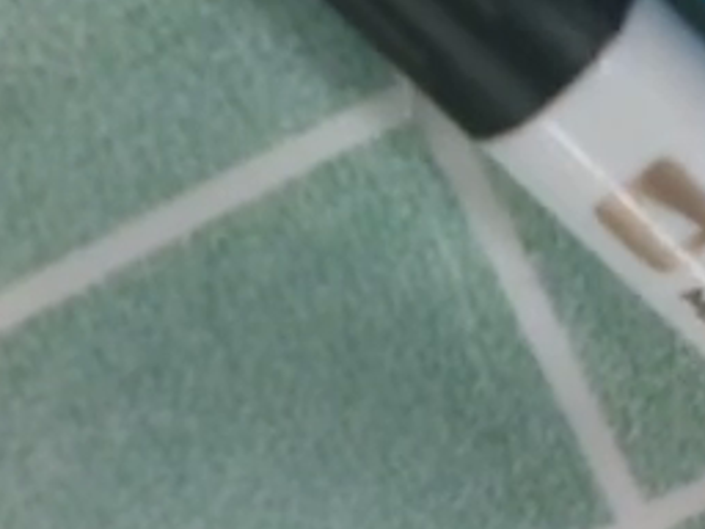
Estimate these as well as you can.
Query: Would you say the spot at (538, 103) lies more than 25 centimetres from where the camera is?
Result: No
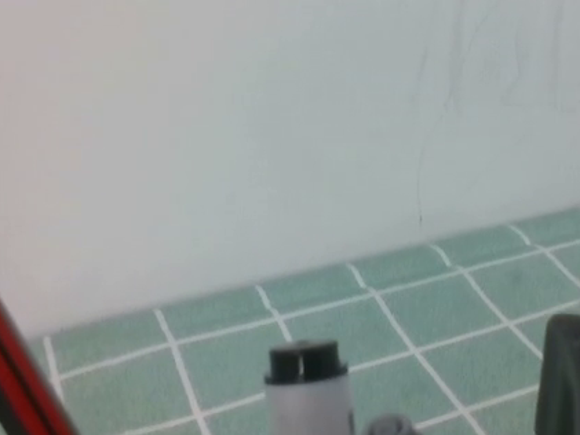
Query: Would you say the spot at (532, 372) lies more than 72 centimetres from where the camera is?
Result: No
